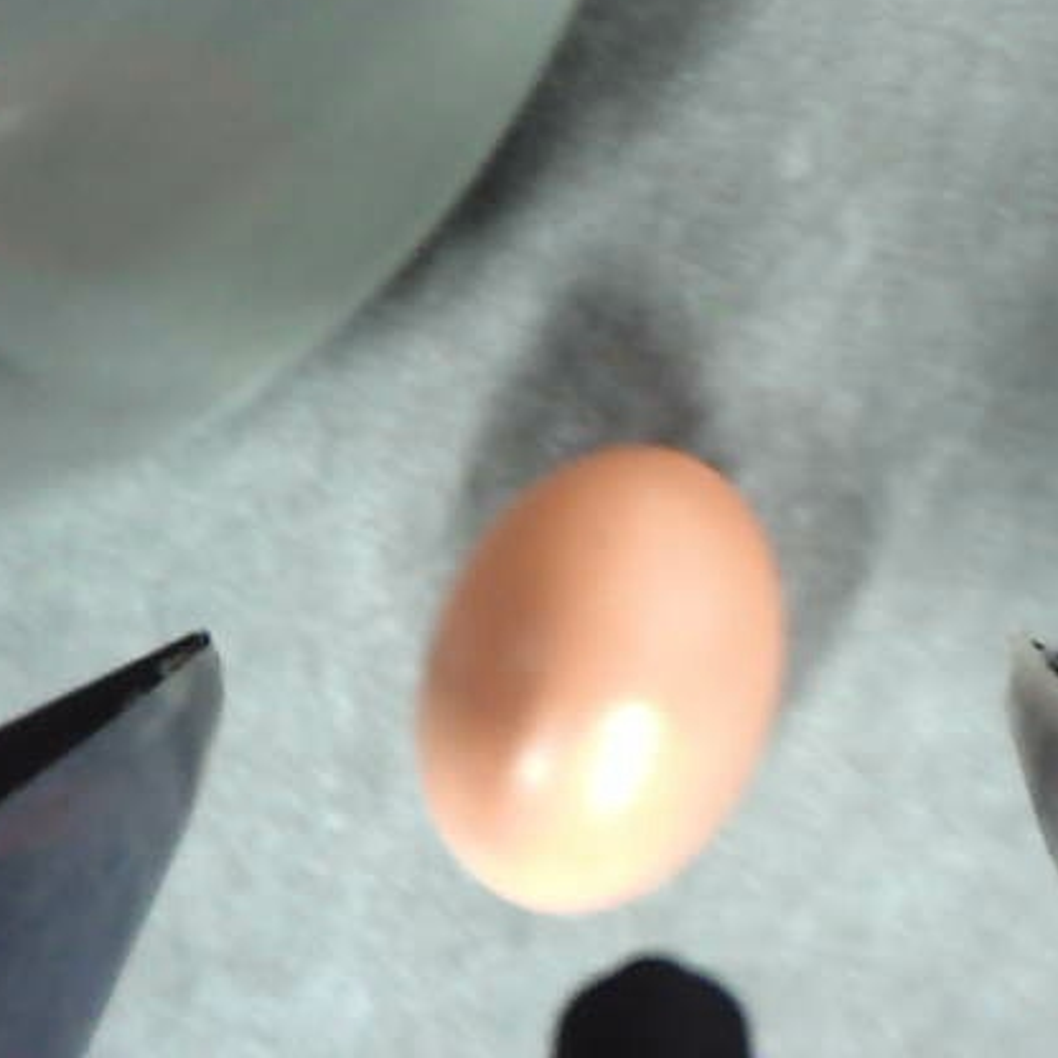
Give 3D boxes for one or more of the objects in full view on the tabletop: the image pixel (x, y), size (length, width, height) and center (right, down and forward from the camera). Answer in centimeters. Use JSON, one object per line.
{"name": "brown egg", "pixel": [601, 690], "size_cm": [5.4, 4.0, 3.7], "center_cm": [1.2, 1.6, 14.8]}

